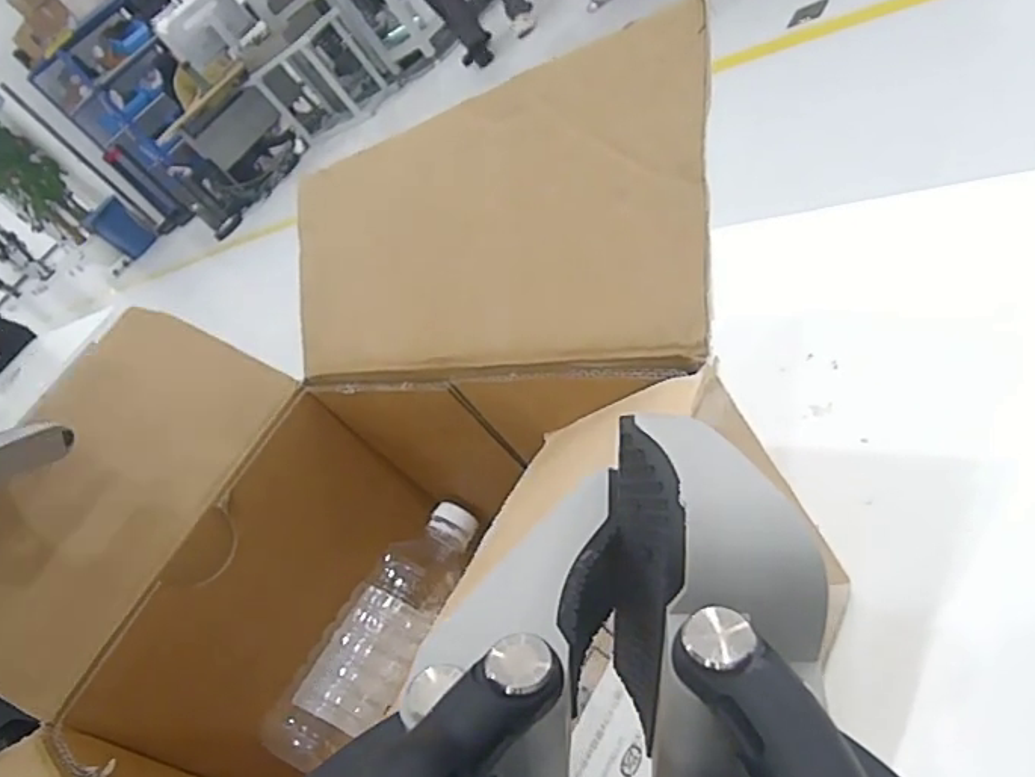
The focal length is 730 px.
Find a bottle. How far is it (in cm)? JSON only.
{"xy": [355, 674], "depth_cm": 43.7}
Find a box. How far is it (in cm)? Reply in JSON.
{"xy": [92, 591], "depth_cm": 38.8}
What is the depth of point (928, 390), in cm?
38.7
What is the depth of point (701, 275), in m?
0.245
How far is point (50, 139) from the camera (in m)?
4.654
